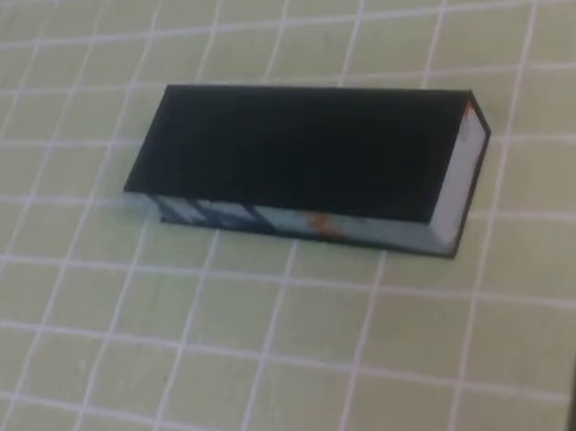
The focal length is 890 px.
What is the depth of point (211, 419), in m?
0.420
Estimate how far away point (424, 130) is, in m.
0.399
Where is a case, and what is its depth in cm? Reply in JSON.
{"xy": [304, 149], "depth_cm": 42.3}
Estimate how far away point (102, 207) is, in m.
0.514
